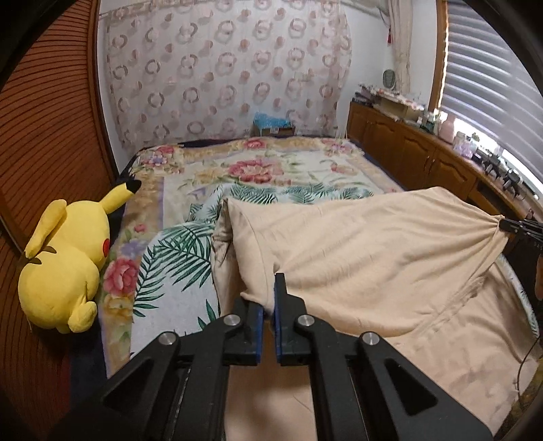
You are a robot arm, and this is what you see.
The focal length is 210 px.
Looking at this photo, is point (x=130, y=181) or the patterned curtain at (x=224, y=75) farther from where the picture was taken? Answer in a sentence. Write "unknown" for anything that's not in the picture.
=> Measured from the camera, the farther of point (x=130, y=181) and the patterned curtain at (x=224, y=75) is the patterned curtain at (x=224, y=75).
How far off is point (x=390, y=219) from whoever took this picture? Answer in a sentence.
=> The z-distance from the camera to point (x=390, y=219) is 275 mm.
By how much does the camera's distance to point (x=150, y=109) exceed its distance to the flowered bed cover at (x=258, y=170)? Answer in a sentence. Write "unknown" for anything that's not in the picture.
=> Along the optical axis, point (x=150, y=109) is offset behind the flowered bed cover at (x=258, y=170) by 425 mm.
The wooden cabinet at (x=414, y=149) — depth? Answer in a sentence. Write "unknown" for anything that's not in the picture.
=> The depth at the wooden cabinet at (x=414, y=149) is 1227 mm.
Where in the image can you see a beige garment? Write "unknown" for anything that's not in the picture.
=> (x=367, y=244)
